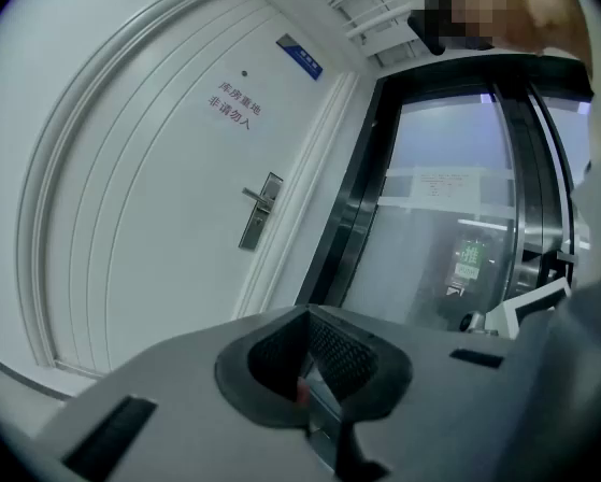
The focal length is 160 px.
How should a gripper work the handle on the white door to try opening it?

Grip the lever and turn it down gently.

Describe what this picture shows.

A wide-angle view from behind a grey gripper shows a white door with red Chinese lettering and a metal handle, next to a dark-framed glass door with a paper notice and a green sign on it.

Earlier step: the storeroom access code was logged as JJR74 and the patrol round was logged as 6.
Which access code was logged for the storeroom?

The storeroom access code was logged as JJR74.

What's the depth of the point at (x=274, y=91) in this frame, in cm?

Around 54.2 centimetres.

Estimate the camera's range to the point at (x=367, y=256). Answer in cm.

About 77.5 centimetres from the camera.

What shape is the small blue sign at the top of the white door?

It is a narrow rectangle.

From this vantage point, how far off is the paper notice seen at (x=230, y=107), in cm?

I'd estimate 46.6 centimetres.

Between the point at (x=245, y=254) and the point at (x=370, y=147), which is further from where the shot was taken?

I'd go with the point at (x=370, y=147).

